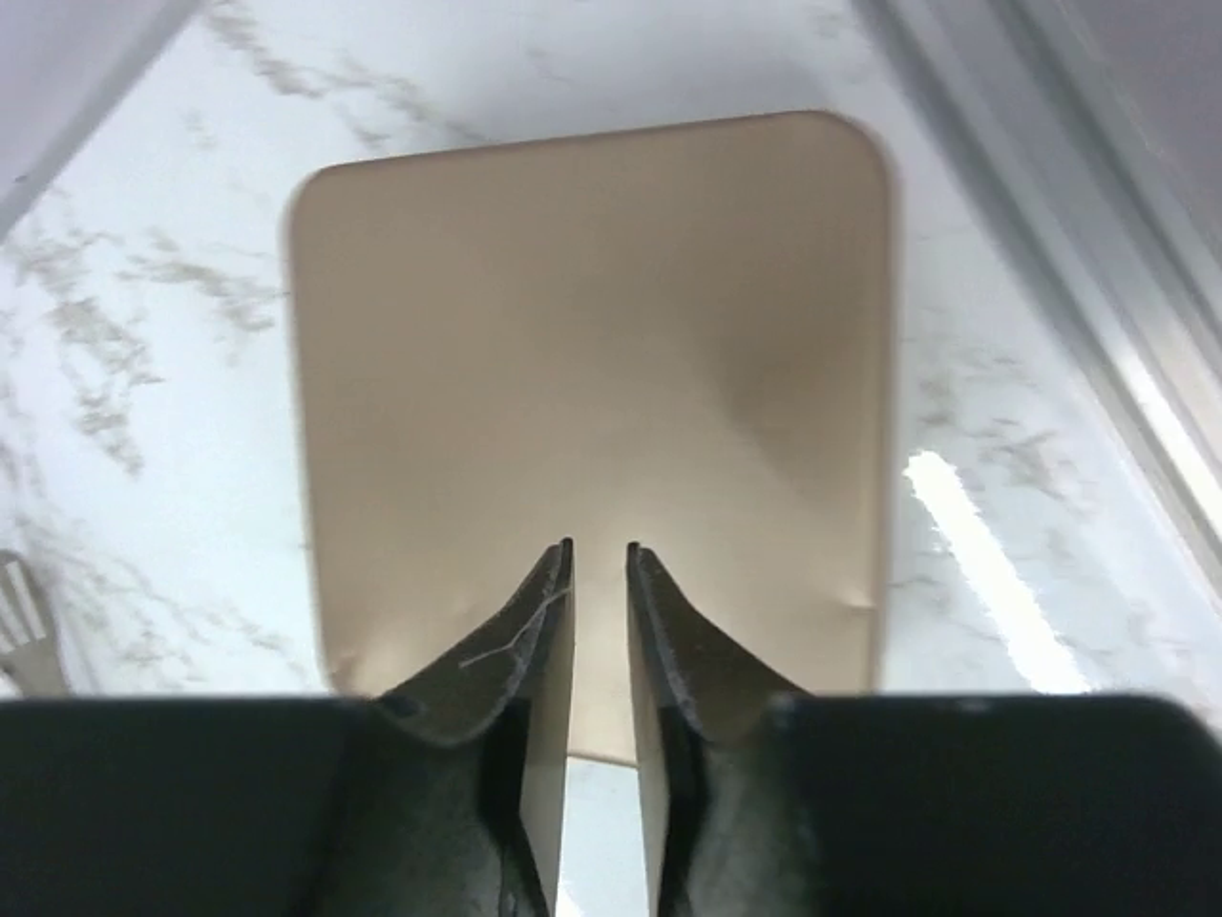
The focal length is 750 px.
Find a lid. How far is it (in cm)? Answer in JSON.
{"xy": [592, 325], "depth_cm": 20.4}
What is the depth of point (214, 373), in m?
0.338
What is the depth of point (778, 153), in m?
0.181
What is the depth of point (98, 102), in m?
0.337
